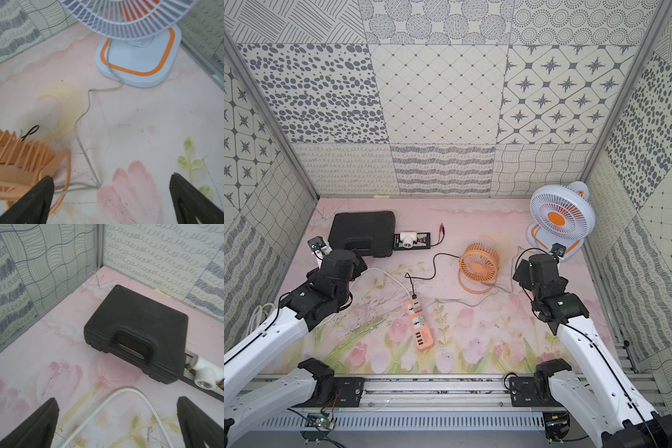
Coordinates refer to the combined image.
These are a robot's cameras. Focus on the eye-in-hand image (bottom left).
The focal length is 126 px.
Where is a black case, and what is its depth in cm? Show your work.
Pixel: (137, 325)
Edges: (97, 309), (185, 355)
Size in the image = sqrt((185 - 97)^2 + (355 - 309)^2) = 99 px
True size: about 22.6 cm
Distance = focal length * true size / size in the image = 126 * 22.6 / 99 = 28.8 cm
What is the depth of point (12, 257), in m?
0.269
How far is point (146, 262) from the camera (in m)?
0.481
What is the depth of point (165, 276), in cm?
48.1
